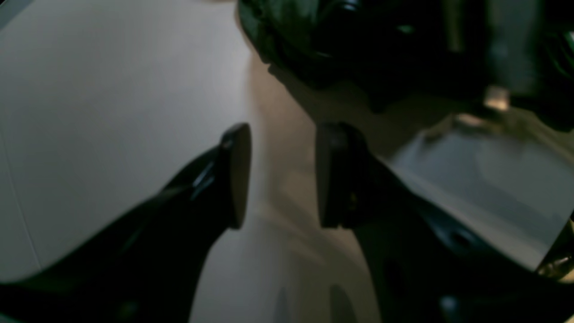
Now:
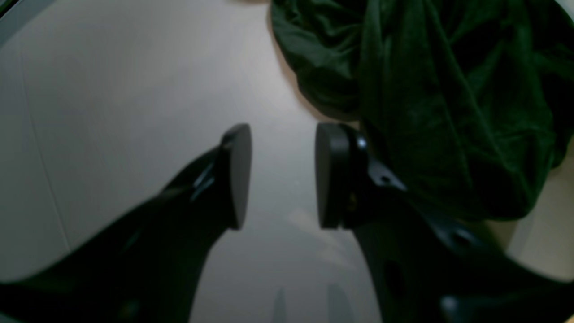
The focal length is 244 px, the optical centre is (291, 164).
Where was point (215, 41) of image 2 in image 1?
[183, 39]
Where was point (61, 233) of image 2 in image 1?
[20, 237]
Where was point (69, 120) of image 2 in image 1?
[29, 120]
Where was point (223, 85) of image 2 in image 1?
[190, 82]
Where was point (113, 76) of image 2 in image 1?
[76, 75]
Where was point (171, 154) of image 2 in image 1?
[138, 152]
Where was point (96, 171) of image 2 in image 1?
[58, 171]
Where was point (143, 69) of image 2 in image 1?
[107, 67]
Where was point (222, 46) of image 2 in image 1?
[189, 43]
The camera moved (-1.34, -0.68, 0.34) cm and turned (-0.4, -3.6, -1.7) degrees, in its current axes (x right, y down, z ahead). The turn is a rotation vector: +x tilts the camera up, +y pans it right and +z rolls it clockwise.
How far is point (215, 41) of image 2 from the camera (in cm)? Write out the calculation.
In image 1: (183, 39)
Lens distortion: small
Without the rotation = (183, 39) rotated by (0.4, 3.6, 1.7) degrees = (204, 37)
Shift in x = 204 - 215 = -11 px
Pixels from centre = 204 - 291 = -87 px
Depth = (focal length * move right - pixels from centre * move ahead) / shift = (244 * (-1.34) - (-87) * 0.34) / (-11) = (-326.96 - (-29.58)) / (-11) = -297.38 / (-11) = 27.0 cm
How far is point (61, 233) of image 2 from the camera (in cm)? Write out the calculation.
In image 1: (20, 237)
Lens distortion: too large to triangulate
Depth by eye ≈ 19.7 cm
